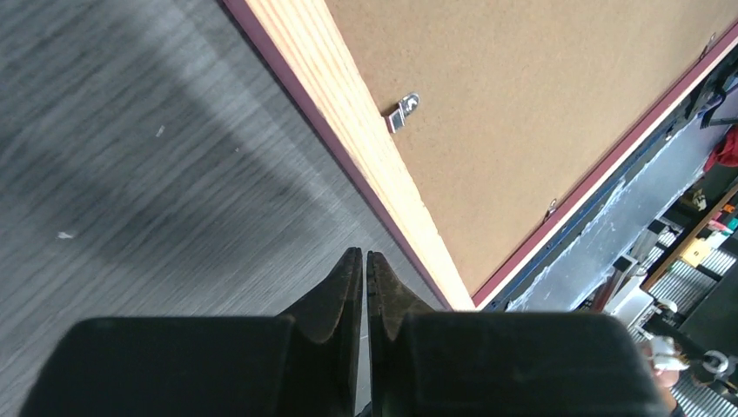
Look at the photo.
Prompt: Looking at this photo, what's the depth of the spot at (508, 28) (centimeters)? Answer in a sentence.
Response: The distance between the lens and the spot at (508, 28) is 15.8 centimeters.

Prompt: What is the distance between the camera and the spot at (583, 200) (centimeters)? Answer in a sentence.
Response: The camera is separated from the spot at (583, 200) by 32.5 centimeters.

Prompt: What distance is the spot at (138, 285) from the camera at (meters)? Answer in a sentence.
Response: From where the picture was taken, the spot at (138, 285) is about 0.118 meters away.

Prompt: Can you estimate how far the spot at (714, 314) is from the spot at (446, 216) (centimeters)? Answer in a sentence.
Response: The segment joining the spot at (446, 216) and the spot at (714, 314) has a length of 387.9 centimeters.

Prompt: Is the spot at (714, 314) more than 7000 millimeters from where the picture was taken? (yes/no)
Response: no

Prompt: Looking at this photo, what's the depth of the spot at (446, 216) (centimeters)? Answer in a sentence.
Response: Along the camera's viewing axis, the spot at (446, 216) is 21.5 centimeters out.

